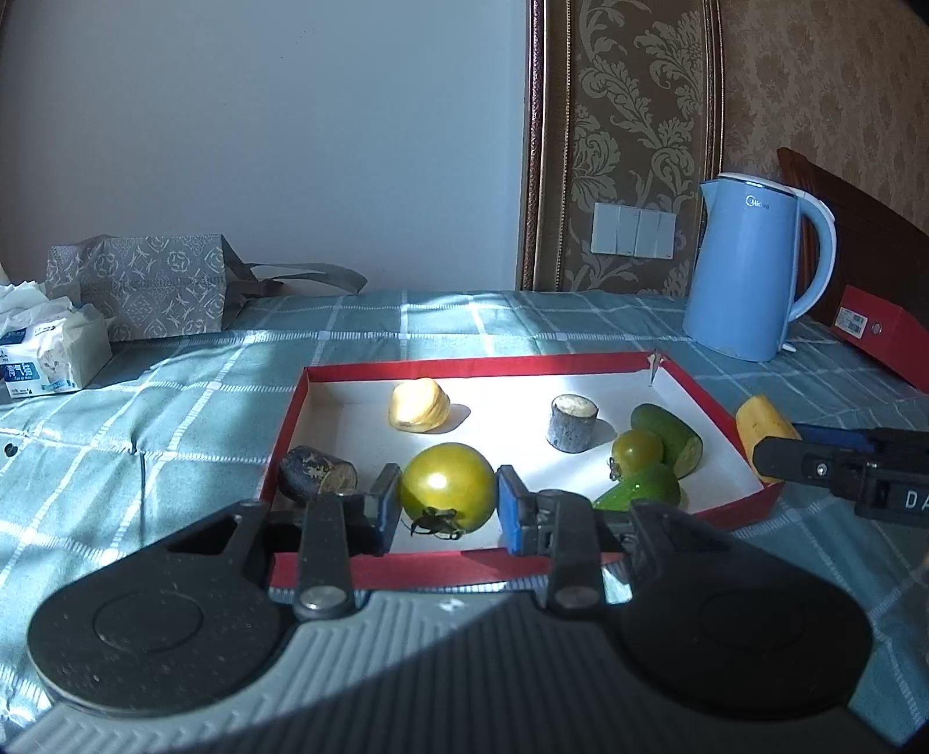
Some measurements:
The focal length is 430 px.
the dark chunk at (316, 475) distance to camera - 218 mm
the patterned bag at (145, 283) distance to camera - 430 mm
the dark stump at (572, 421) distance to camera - 282 mm
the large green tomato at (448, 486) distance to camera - 129 mm
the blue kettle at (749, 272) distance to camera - 434 mm
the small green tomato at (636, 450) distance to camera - 254 mm
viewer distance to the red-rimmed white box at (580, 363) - 368 mm
